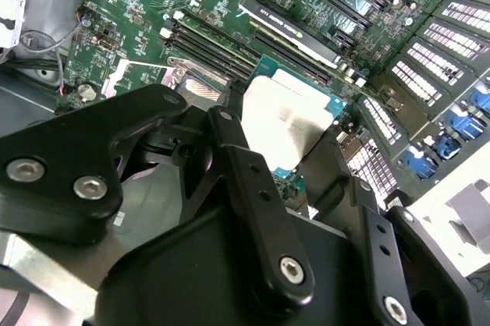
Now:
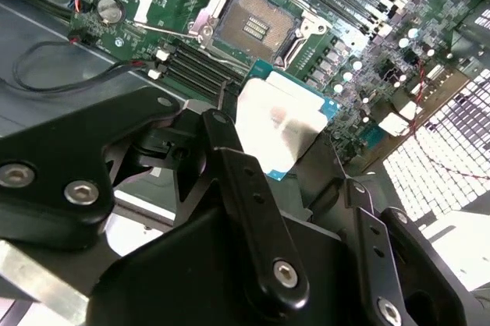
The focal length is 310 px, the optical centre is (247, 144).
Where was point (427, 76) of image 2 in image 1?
[336, 139]
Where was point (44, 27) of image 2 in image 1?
[36, 104]
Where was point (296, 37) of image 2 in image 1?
hidden
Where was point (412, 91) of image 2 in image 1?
hidden
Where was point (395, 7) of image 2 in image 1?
hidden
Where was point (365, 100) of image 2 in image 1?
hidden
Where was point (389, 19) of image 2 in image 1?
hidden
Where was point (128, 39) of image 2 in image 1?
hidden
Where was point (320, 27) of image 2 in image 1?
hidden
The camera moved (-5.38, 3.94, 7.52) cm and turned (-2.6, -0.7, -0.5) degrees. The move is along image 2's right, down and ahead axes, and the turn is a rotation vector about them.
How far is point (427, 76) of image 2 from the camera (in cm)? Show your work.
In image 1: (336, 139)
Lens distortion: small
Corrected for the turn = (336, 139) rotated by (2.6, 0.7, 0.5) degrees = (340, 126)
Parallax in x = 340 − 427 = -87 px
Pixels from centre = 340 − 247 = 93 px
Depth = (focal length × move right − pixels from centre × move ahead) ÷ parallax = (310 × (-5.38) − 93 × 7.52) ÷ (-87) = (-1667.8 − 699.36) ÷ (-87) = -2367.16 ÷ (-87) = 27.2 cm
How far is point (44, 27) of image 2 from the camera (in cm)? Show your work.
In image 1: (36, 104)
Lens distortion: small
Corrected for the turn = (36, 104) rotated by (2.6, 0.7, 0.5) degrees = (40, 88)
Parallax in y = 88 − 27 = 61 px
Pixels from centre = 88 − 144 = -56 px
Depth = (focal length × move down − pixels from centre × move ahead) ÷ parallax = (310 × 3.94 − (-56) × 7.52) ÷ 61 = (1221.4 − (-421.12)) ÷ 61 = 1642.52 ÷ 61 = 26.9 cm
